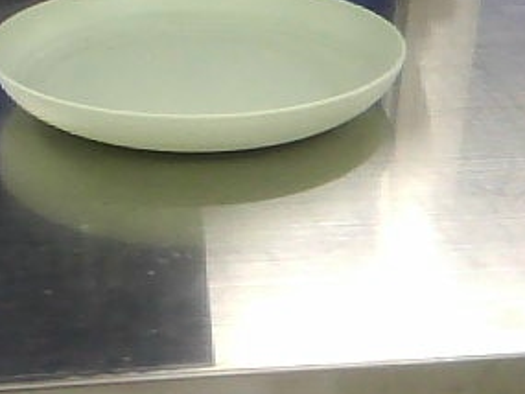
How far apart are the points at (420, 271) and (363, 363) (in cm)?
6.0
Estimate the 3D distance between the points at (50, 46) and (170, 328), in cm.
27.3
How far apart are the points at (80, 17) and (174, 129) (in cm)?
19.8
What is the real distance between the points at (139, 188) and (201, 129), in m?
0.05
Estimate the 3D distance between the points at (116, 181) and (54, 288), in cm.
10.2
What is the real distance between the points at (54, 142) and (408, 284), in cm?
19.5
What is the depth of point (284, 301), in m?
0.32
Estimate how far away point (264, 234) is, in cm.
41.6
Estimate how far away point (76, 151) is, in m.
0.44
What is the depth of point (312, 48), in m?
0.54
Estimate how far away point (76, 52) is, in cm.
54.9
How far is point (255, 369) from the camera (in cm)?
29.0
